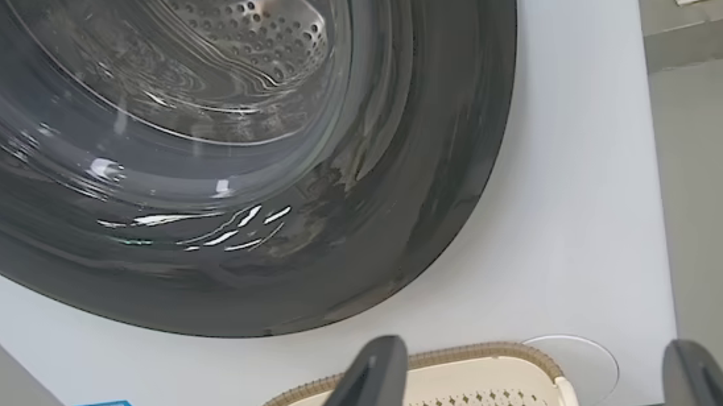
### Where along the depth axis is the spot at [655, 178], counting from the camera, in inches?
15.7 inches.

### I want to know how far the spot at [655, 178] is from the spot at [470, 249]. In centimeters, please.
13.9 centimeters.

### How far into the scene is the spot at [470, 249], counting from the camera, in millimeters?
465 millimeters.

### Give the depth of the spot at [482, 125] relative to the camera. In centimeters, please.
35.6 centimeters.

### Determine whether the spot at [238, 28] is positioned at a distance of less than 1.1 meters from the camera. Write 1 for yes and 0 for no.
1

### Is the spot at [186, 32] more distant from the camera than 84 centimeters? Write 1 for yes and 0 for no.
0

